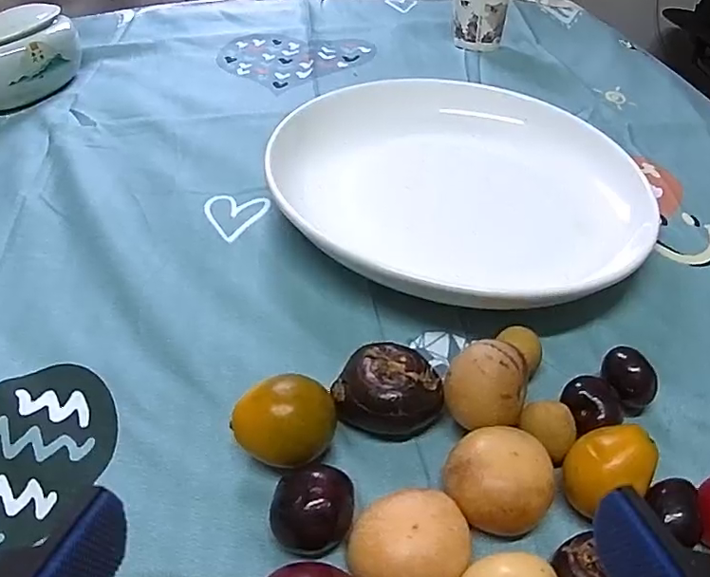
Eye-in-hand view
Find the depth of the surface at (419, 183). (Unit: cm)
Roughly 39.0 cm from the viewpoint.
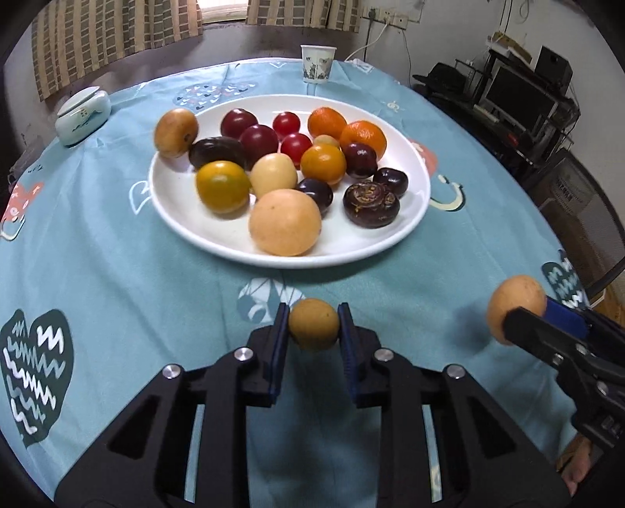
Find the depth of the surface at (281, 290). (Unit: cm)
Roughly 15.5 cm from the viewpoint.
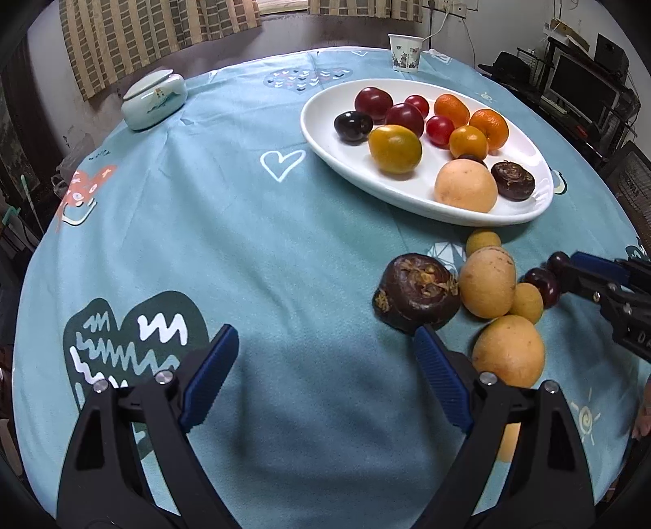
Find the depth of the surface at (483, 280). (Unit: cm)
Roughly 10.9 cm from the viewpoint.
